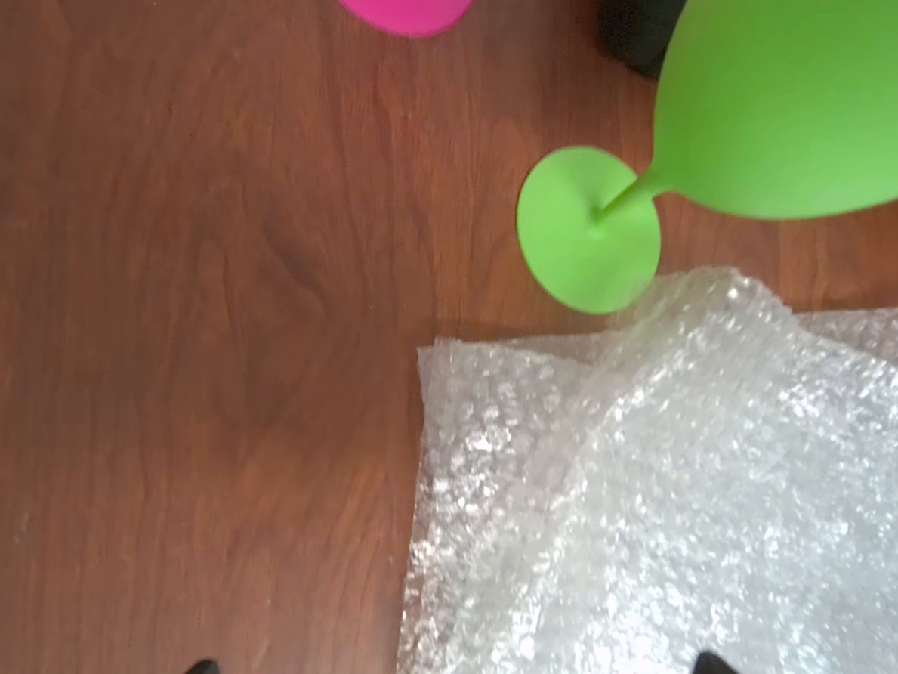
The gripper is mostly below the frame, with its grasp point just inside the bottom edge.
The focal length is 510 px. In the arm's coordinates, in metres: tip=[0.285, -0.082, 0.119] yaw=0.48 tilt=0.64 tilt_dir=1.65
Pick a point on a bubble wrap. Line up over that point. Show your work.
Bubble wrap: pixel (731, 477)
Going straight down, the gripper lands at: (388, 550)
Offset right in the image ≈ 0.157 m
Offset up in the image ≈ 0.023 m
Image right, in the arm's axes = (cos(yaw), sin(yaw)) = (cos(0.48), sin(0.48)) = (0.887, 0.462)
Image up, in the arm's axes = (-sin(yaw), cos(yaw)) = (-0.462, 0.887)
Move = offset right × image right + offset up × image up = 0.157 × (0.887, 0.462) + 0.023 × (-0.462, 0.887) = (0.129, 0.093) m
Goal = tip + move = (0.285, -0.082) + (0.129, 0.093) = (0.414, 0.011) m
Length of the move = √(0.129² + 0.093²) = 0.159 m
Lined up before the move (within 0.02 m)? 0.159 ≥ 0.02, so no
